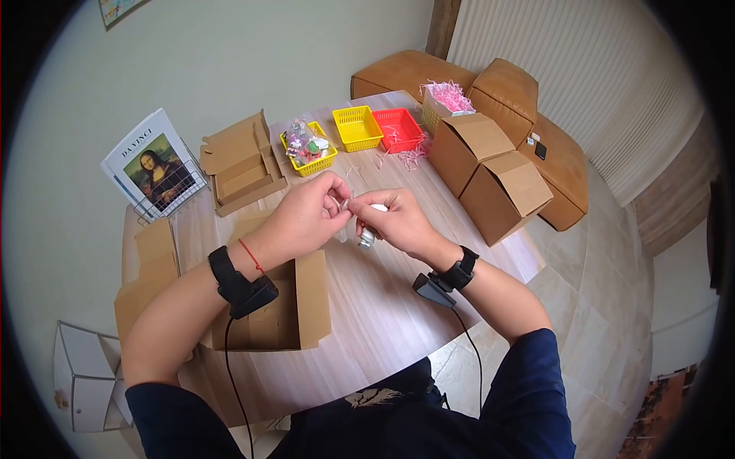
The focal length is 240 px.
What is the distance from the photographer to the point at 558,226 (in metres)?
1.338

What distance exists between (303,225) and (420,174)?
445mm

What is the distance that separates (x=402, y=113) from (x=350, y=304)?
0.571 meters

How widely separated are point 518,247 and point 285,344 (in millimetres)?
609

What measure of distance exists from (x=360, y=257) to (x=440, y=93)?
50.9cm

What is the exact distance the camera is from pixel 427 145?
2.130 ft

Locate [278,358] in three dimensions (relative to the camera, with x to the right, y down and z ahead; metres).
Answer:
(-0.176, 0.255, 0.413)

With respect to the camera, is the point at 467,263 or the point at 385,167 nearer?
the point at 467,263

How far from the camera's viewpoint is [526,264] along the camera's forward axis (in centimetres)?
51.7

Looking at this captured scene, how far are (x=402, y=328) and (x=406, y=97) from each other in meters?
0.761

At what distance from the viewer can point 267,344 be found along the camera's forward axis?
41.5 cm

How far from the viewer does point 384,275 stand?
49.9cm

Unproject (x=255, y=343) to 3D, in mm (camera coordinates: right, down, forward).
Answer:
(-225, 225, 415)

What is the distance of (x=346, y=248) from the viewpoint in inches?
20.52

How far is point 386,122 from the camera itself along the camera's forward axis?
0.693 m

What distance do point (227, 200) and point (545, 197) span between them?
763 mm

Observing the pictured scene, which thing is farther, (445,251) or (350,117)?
(350,117)

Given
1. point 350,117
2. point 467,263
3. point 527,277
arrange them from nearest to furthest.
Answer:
point 467,263 → point 527,277 → point 350,117

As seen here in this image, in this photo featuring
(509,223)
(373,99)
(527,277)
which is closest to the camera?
(509,223)

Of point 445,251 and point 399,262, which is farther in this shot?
point 399,262

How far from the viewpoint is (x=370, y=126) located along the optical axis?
2.134 ft

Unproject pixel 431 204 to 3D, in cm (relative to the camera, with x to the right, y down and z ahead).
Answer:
(16.8, -7.4, 57.4)

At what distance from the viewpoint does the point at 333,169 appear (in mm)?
617
